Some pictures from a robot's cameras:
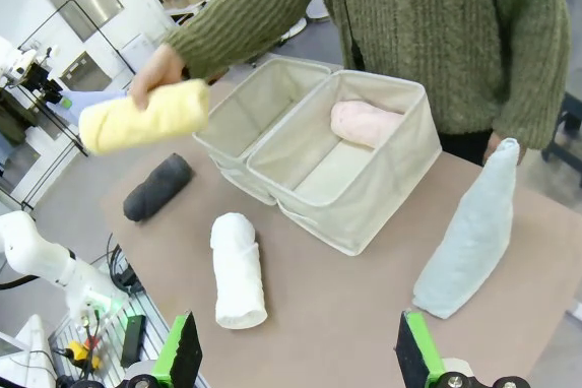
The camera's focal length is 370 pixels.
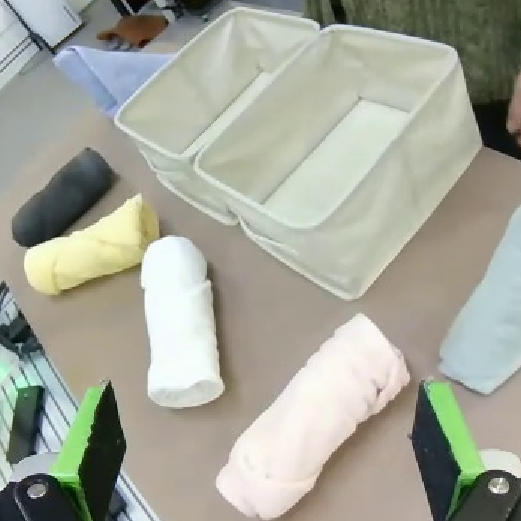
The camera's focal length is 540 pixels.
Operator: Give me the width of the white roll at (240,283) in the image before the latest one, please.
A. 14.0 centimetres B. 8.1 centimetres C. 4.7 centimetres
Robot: B. 8.1 centimetres
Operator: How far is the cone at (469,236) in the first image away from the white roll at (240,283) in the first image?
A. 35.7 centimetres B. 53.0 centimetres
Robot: A. 35.7 centimetres
